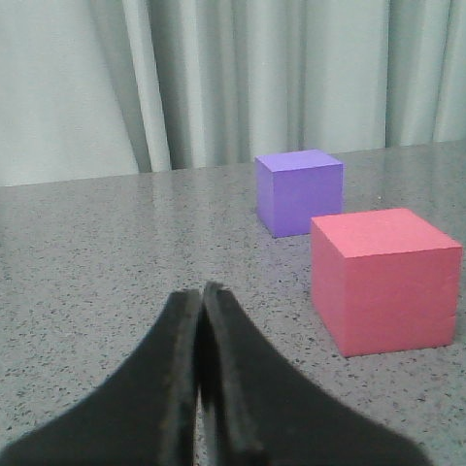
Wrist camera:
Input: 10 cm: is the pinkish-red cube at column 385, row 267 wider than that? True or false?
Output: false
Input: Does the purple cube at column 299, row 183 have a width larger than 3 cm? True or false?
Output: true
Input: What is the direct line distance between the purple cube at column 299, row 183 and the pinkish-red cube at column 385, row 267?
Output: Roughly 16.5 cm in a straight line.
